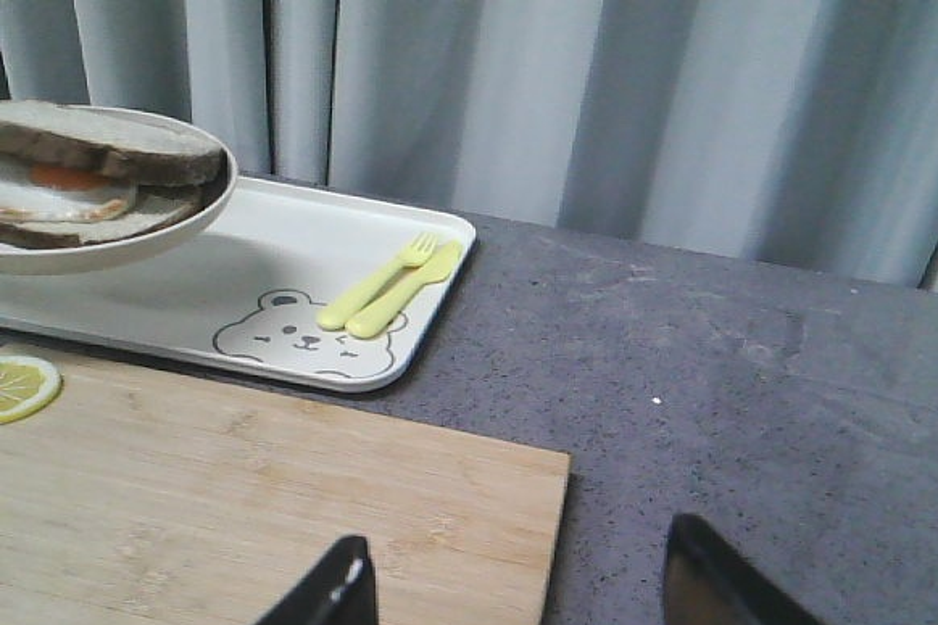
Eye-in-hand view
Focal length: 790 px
Input: Moving the lemon the least distance sideways to touch a side border, which border, left or right, would it touch?
(A) right
(B) left
Output: B
Input: If air were blown at the lemon from the outside inward toward the photo's middle, which way would the lemon be pushed, right or left?
(A) left
(B) right
Output: B
Input: If you cut the picture in two and binned the half with the part of the white bowl-plate at pixel [137, 248], which half, right or left, did you bin?
(A) right
(B) left
Output: B
Input: If the fried egg at pixel [37, 192] must end up exactly halfway across the photo, which way does it travel, right or left?
(A) left
(B) right
Output: B
Input: Hit the sandwich from its right side, as seen in the image: would it move toward the picture's middle?
(A) no
(B) yes
Output: A
